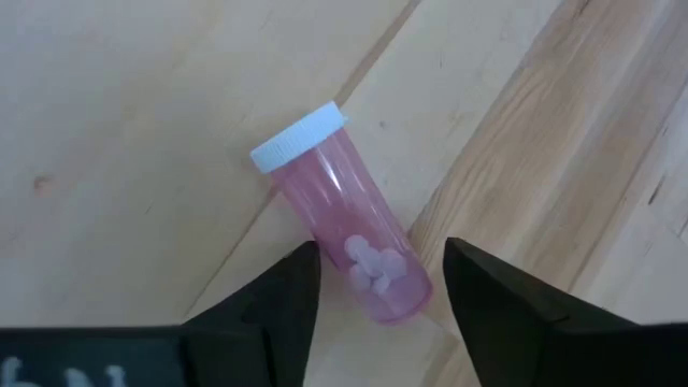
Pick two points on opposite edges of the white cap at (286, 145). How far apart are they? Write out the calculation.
Actual size ≈ 2.4 cm
Endpoints: (256, 164), (340, 112)
Apparent size = sqrt((340 - 256)^2 + (164 - 112)^2) = 99 px
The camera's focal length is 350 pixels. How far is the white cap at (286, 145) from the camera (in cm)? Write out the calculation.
Distance = focal length * actual size / apparent size = 350 * 2.4 / 99 = 8.5 cm
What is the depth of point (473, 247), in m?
0.096
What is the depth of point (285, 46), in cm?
10.4
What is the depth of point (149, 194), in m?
0.094
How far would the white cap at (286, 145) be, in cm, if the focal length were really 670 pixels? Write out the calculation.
Distance = focal length * actual size / apparent size = 670 * 2.4 / 99 = 16.2 cm
